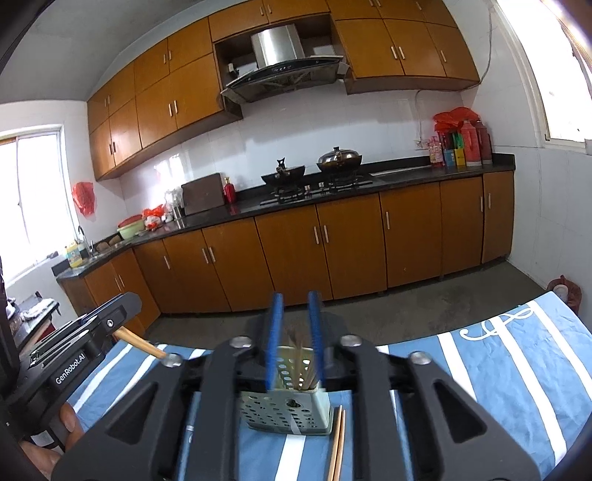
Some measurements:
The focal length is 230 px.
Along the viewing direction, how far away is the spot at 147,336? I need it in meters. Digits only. 1.516
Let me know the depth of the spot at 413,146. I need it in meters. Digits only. 1.608
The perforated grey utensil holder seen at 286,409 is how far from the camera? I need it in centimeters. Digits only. 21.6
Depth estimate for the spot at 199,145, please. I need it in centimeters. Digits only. 180.5
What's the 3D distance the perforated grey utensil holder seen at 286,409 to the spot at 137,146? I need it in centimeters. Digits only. 208.5
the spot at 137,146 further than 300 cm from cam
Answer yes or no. No.
